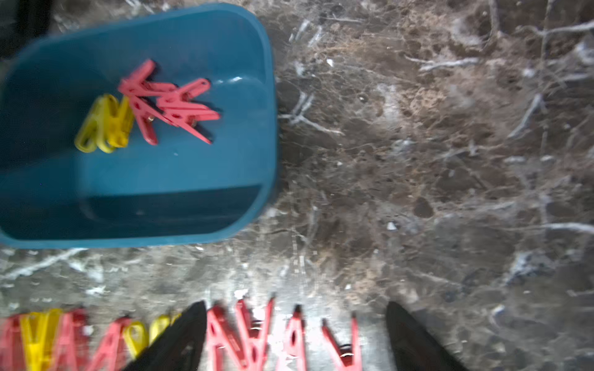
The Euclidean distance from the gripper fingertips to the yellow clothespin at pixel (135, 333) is twenty centimetres.
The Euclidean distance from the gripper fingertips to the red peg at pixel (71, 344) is twenty-six centimetres.
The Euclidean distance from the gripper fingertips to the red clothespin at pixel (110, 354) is twenty-two centimetres.
